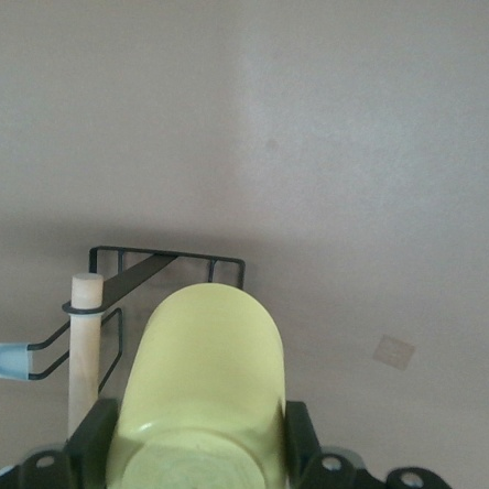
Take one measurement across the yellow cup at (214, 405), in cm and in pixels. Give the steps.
True span ≈ 5.4 cm
Edges: (121, 405), (283, 405)
Span in pixels = 283 - 121 = 162 px
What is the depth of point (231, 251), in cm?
35.6
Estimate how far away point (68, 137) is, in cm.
35.2
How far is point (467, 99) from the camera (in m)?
0.321
